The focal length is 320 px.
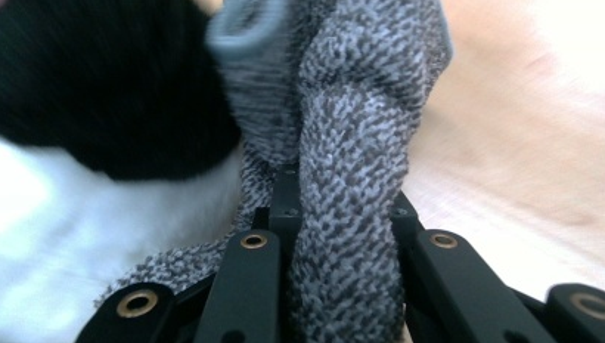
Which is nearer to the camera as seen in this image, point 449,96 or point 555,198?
point 555,198

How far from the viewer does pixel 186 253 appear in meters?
0.088

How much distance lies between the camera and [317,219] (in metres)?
0.072

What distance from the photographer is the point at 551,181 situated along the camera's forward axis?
13.4 cm

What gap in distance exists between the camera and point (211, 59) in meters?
0.093

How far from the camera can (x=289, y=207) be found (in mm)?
82

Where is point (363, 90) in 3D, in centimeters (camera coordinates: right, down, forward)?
(1.5, -1.9, 7.6)

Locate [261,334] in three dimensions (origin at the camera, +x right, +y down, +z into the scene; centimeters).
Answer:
(-0.6, 2.5, 4.9)

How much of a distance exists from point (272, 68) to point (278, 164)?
3.3 centimetres

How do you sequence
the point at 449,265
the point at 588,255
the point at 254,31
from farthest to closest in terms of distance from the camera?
the point at 588,255
the point at 254,31
the point at 449,265

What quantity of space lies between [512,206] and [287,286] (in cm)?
11.1

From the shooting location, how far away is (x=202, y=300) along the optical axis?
6.7cm

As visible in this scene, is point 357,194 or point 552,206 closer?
point 357,194

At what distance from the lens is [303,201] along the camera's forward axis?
0.078 meters

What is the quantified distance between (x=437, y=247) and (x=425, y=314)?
0.57 inches

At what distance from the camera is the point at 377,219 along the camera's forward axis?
7.1 cm

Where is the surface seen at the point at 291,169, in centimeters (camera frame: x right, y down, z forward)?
(-0.4, -0.1, 10.4)

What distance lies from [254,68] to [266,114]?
0.047 ft

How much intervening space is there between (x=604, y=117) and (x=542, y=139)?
27mm

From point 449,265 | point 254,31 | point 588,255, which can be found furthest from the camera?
point 588,255

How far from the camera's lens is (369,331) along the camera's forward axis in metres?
0.066

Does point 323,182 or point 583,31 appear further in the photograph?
point 583,31

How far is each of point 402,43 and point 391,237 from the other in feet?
0.146
